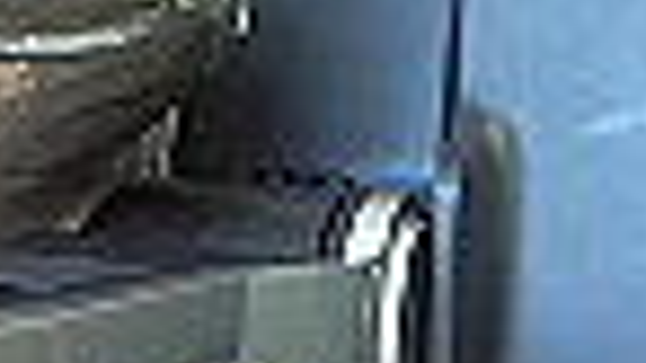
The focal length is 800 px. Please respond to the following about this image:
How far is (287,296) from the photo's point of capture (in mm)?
284

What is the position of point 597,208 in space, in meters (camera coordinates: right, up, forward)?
(0.137, -0.013, 0.394)

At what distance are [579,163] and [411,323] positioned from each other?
119mm

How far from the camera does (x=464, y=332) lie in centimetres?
40.2

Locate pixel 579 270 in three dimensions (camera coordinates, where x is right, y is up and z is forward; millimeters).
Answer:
(126, -43, 392)

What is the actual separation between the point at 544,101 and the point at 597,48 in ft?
0.128

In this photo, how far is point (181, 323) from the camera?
0.225 metres

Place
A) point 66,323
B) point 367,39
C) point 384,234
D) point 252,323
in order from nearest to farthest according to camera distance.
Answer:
point 66,323
point 252,323
point 384,234
point 367,39

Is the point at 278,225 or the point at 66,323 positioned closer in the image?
the point at 66,323

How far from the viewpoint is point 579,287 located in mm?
391

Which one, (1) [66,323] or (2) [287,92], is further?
(2) [287,92]

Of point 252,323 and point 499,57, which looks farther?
point 499,57

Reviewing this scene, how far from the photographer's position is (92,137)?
32.2 centimetres

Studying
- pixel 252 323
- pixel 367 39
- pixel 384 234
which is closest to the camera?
pixel 252 323

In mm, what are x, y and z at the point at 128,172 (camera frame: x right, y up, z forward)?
(-98, 5, 411)

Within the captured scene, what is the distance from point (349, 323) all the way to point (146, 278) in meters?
0.126

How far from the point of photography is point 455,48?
44.5 cm

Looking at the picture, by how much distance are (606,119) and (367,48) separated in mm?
149

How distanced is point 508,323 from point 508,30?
0.155 m

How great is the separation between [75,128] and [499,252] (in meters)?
0.215

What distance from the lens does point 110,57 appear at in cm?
29.3

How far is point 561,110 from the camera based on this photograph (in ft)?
1.341

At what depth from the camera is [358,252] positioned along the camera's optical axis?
356mm
